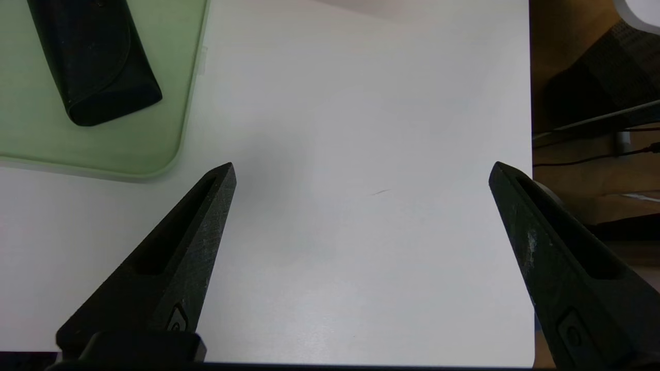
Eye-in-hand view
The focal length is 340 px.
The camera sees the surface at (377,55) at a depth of 38.4 cm.
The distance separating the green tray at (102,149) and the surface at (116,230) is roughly 7.2 cm.
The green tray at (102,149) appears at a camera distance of 29.1 cm.
